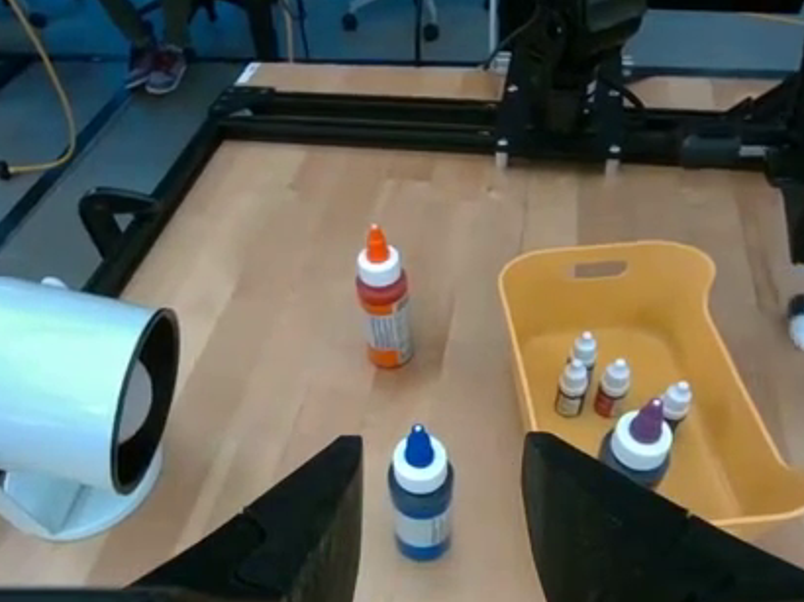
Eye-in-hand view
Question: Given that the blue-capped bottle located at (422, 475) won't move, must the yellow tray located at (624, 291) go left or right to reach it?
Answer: left

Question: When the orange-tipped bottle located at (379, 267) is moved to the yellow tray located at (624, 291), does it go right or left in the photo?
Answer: right

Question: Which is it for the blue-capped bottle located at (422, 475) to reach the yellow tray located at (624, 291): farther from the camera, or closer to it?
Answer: farther

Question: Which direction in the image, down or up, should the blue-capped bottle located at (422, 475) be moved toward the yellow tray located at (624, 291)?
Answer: up

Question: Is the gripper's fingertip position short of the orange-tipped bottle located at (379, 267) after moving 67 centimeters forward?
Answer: no

